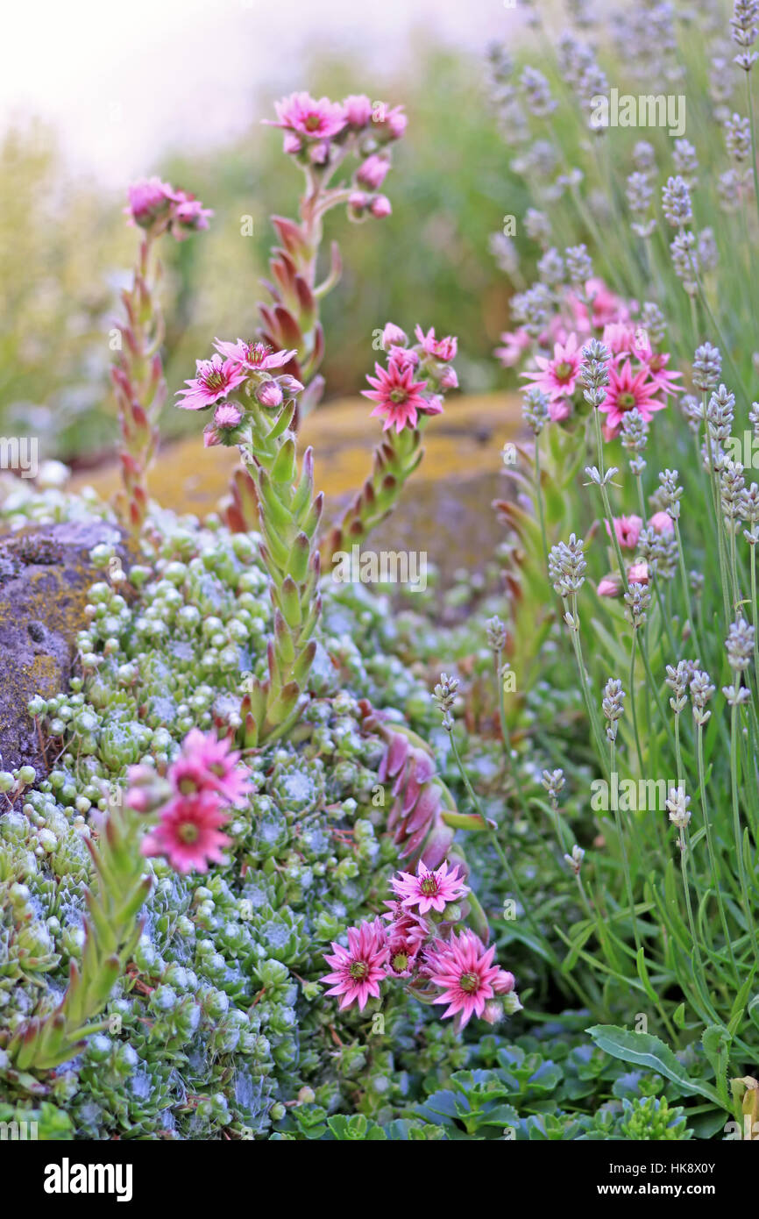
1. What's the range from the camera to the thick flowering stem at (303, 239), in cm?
48.6 centimeters or so.
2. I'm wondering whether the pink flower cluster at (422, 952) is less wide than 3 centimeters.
nope
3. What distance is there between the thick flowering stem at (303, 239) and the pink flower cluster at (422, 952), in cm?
Roughly 22.0 centimeters in a straight line.
